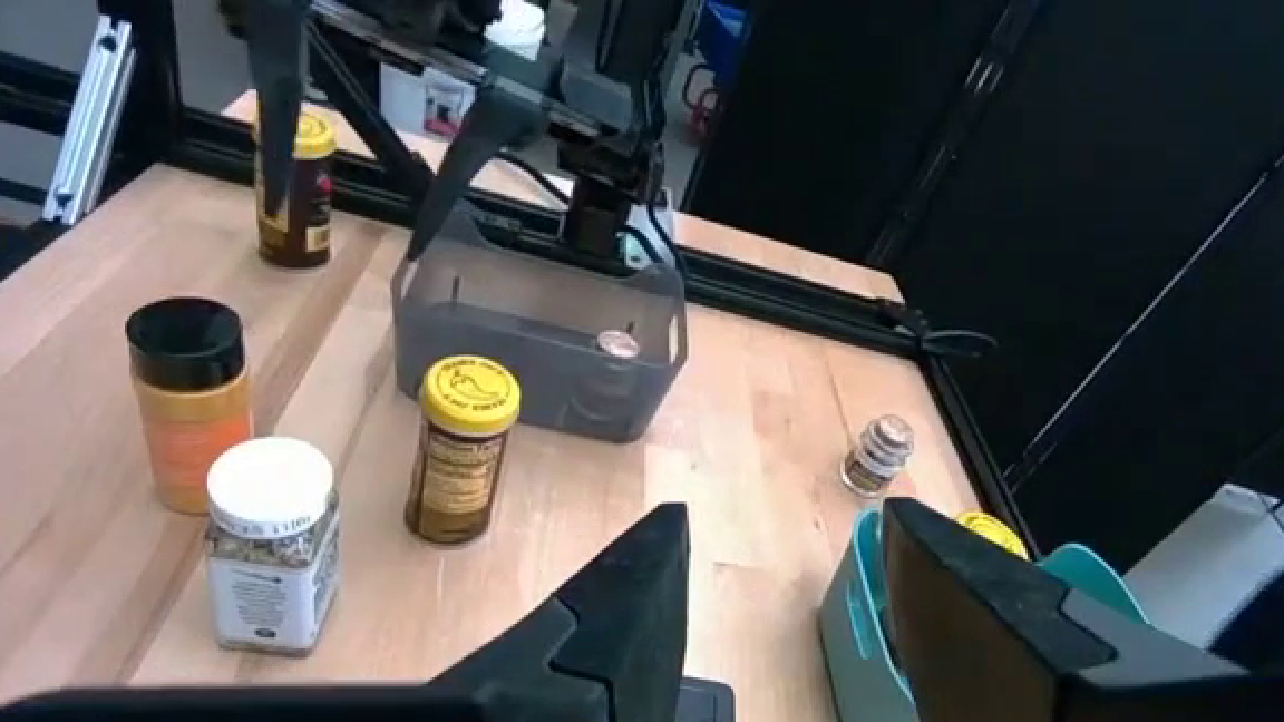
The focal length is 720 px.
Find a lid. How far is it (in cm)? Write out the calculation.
Location: (471, 386)
Opposite edges: (422, 395), (520, 395)
Size in pixels = 520 - 422 = 98 px
True size ≈ 4.7 cm
Distance from the camera = focal length * true size / size in pixels = 720 * 4.7 / 98 = 34.5 cm
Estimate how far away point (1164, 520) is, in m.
1.83
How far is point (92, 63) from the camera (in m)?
0.52
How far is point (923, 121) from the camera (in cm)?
129.3
